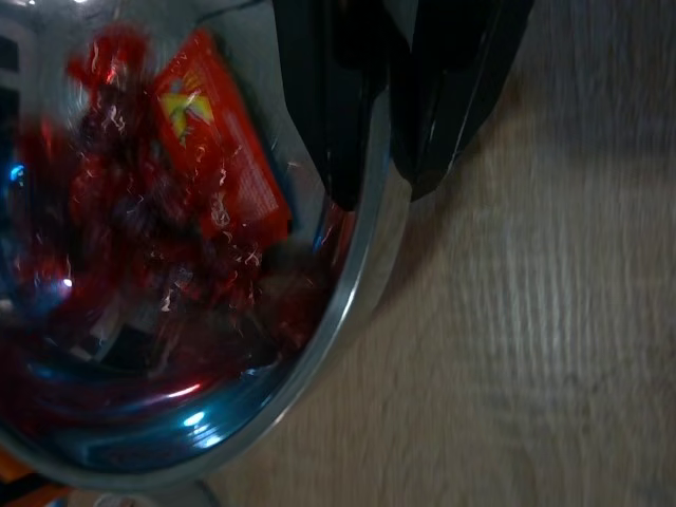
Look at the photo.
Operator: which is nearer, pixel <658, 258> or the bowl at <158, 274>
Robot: Pixel <658, 258>.
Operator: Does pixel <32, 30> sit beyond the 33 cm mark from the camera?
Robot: No.
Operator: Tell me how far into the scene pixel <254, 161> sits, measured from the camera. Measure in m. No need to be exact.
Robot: 0.13 m.
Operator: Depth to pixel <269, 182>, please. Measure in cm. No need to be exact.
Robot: 13 cm.
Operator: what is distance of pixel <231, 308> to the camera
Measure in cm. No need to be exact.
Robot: 14 cm.
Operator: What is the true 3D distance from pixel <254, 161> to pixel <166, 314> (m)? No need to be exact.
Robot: 0.06 m.
